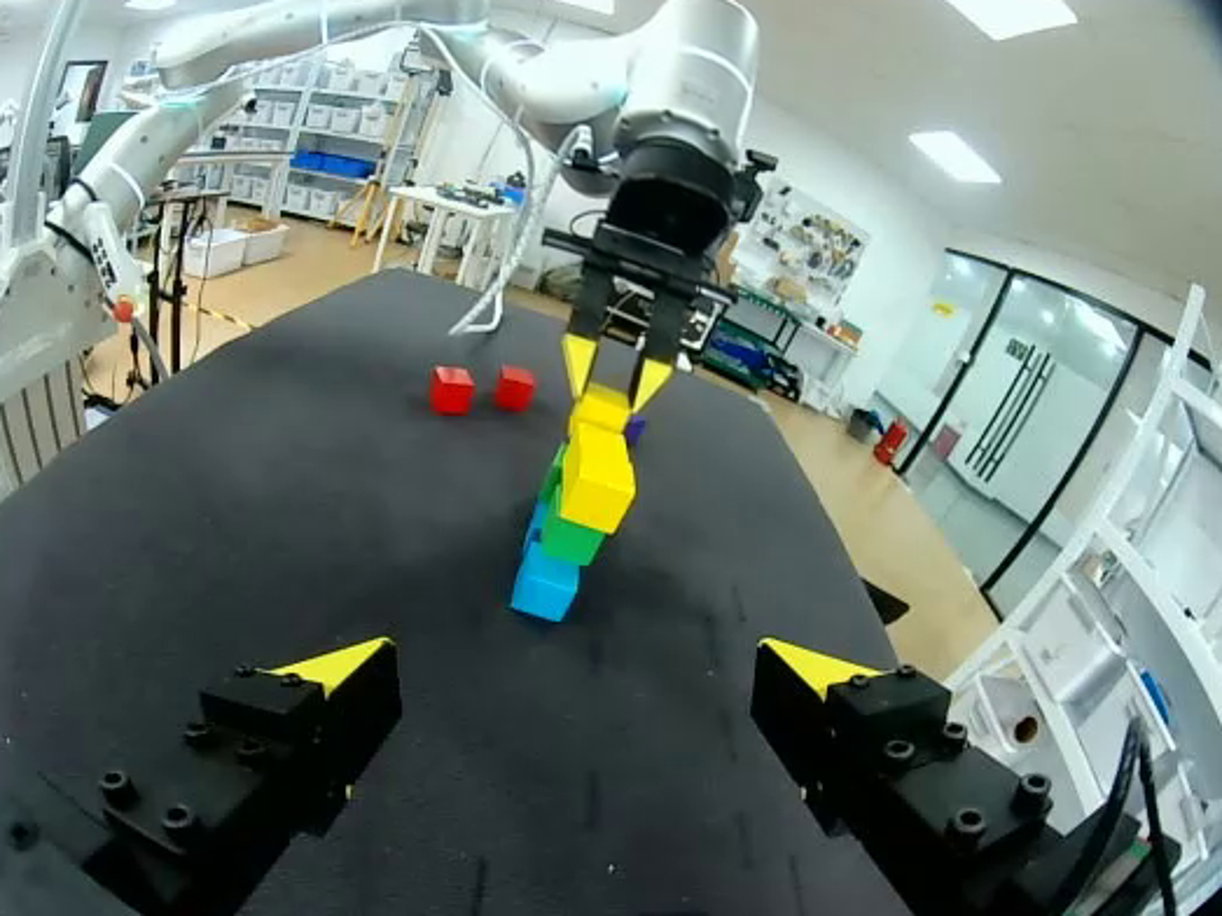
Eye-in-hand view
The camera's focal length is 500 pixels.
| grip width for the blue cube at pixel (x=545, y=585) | 31 millimetres. |
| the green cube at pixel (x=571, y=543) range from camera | 268 millimetres. |
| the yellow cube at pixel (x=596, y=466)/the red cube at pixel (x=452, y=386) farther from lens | The red cube. |
